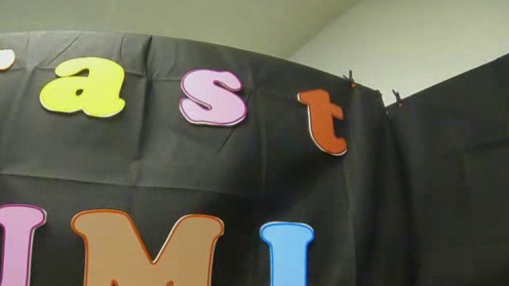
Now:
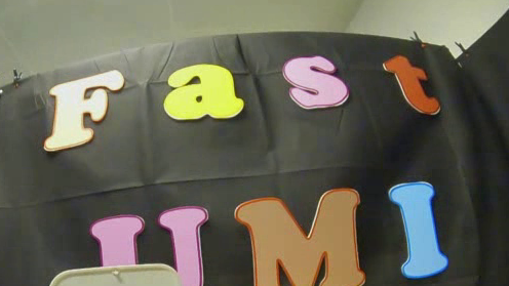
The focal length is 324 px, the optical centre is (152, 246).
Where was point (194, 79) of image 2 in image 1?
[83, 71]
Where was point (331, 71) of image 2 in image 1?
[236, 89]
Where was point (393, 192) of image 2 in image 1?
[266, 229]
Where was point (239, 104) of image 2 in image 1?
[120, 105]
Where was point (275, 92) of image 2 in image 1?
[164, 100]
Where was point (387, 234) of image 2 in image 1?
[250, 273]
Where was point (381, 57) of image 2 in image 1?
[299, 87]
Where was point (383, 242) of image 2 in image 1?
[244, 281]
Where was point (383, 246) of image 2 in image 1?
[243, 285]
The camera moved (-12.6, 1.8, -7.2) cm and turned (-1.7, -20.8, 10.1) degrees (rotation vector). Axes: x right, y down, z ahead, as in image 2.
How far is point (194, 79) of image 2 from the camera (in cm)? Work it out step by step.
Same point in image 1: (83, 71)
Lens distortion: too large to triangulate
Depth by eye ≈ 84.9 cm
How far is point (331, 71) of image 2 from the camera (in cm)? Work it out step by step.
Same point in image 1: (236, 89)
Lens distortion: too large to triangulate
Depth by eye ≈ 72.1 cm
